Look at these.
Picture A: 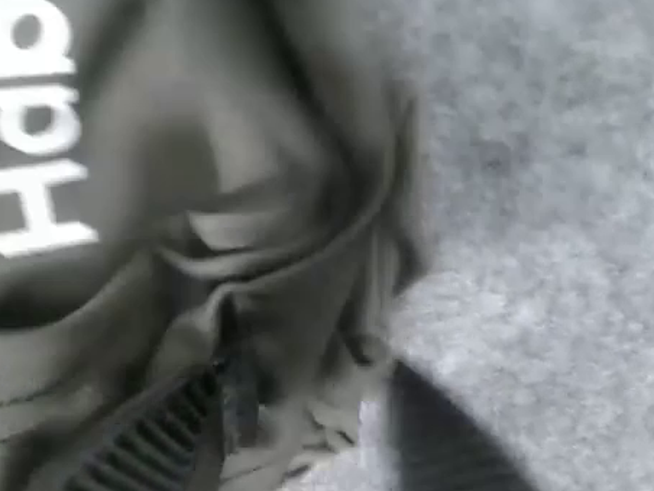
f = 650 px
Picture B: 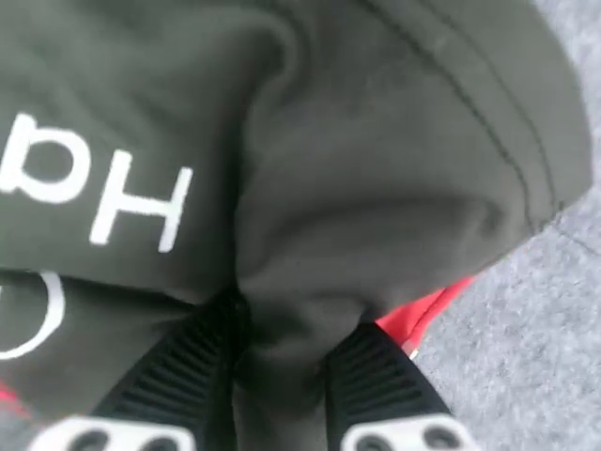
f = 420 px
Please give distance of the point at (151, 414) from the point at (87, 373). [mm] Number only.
50
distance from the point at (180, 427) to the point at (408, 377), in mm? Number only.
47
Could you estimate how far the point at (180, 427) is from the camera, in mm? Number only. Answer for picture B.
77
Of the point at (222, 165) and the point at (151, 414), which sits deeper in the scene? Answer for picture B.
point at (222, 165)
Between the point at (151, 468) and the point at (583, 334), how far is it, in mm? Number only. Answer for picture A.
122
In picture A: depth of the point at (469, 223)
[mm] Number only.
162
